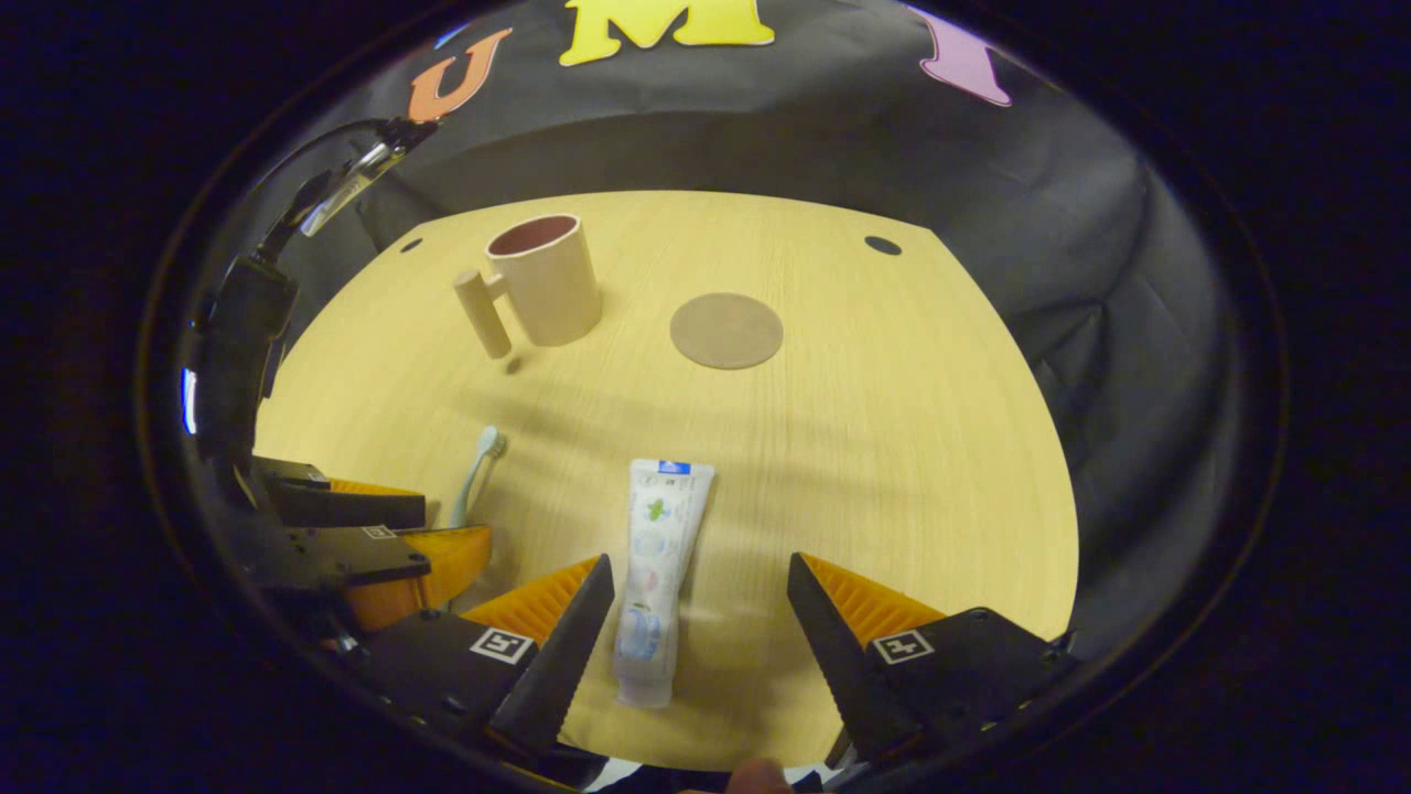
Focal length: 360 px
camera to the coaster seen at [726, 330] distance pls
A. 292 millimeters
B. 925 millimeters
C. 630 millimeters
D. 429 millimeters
A
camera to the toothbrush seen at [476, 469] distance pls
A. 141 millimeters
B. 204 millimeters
B
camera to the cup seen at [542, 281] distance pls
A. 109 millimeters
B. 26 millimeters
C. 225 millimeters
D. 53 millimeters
C
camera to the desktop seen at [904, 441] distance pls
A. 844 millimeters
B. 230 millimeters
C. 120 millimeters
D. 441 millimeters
B
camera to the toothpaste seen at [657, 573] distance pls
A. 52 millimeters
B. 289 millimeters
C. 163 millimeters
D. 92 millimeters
C
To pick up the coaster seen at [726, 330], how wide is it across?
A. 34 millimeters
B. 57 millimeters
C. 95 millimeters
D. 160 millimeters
C
